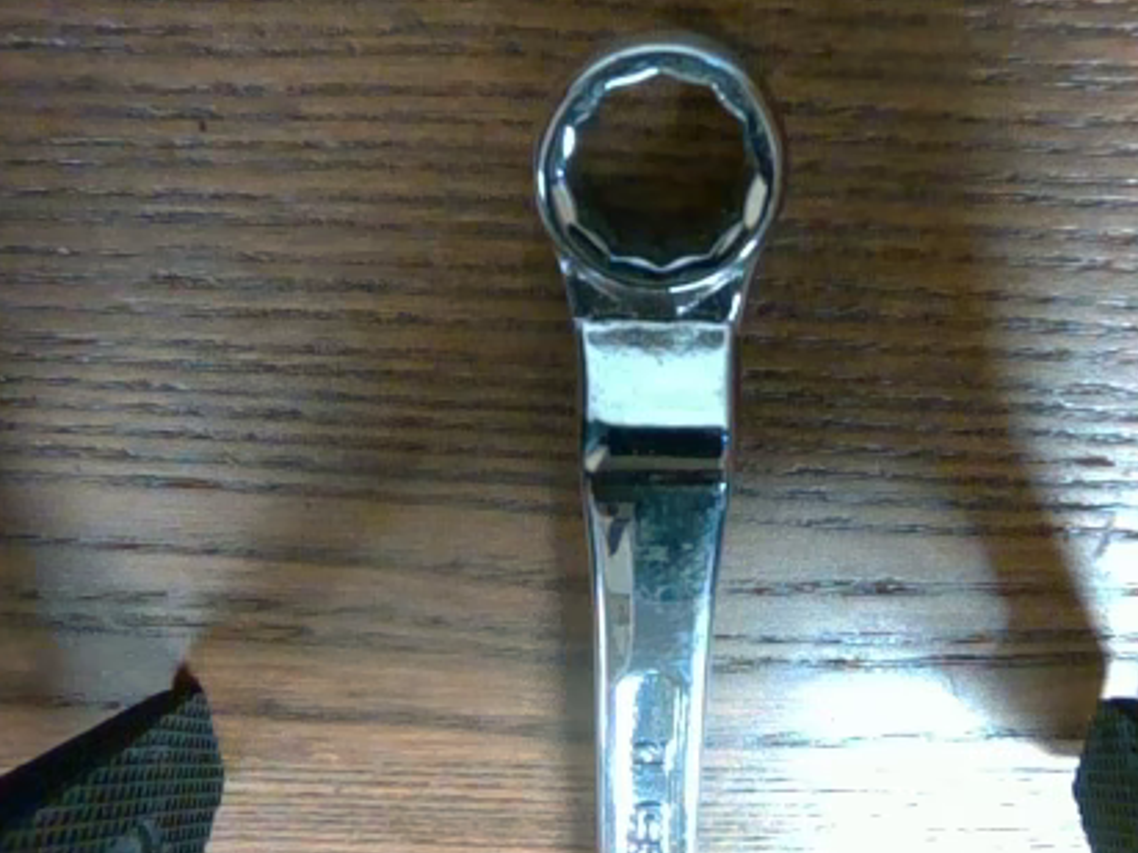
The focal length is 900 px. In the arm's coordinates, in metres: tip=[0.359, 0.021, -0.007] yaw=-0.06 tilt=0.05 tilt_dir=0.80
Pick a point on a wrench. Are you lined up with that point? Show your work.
Wrench: at (658, 307)
Going straight down, the gripper lands at: (644, 742)
Offset right in the image ≈ 0.000 m
Offset up in the image ≈ 0.049 m
Image right, in the arm's axes = (cos(yaw), sin(yaw)) = (cos(-0.06), sin(-0.06)) = (0.998, -0.060)
Image up, in the arm's axes = (-sin(yaw), cos(yaw)) = (0.060, 0.998)
Move = offset right × image right + offset up × image up = 0.000 × (0.998, -0.060) + 0.049 × (0.060, 0.998) = (0.003, 0.049) m
New position = tip + move = (0.359, 0.021) + (0.003, 0.049) = (0.362, 0.070) m
Distance to move = √(0.003² + 0.049²) = 0.049 m
Lined up (within 0.02 m)? 0.049 ≥ 0.02, so no
